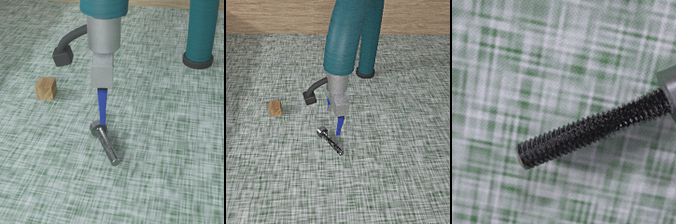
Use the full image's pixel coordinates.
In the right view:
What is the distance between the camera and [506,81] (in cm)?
23.7

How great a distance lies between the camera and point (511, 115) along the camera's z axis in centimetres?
24.3

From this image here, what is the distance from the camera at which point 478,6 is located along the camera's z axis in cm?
22.7

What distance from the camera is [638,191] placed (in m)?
0.250

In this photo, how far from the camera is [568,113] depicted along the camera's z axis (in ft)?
0.785

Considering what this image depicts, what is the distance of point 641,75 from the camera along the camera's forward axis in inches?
9.01

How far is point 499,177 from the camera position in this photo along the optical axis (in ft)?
0.837

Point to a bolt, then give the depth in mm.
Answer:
(668,99), 203 mm

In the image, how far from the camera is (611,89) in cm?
23.3
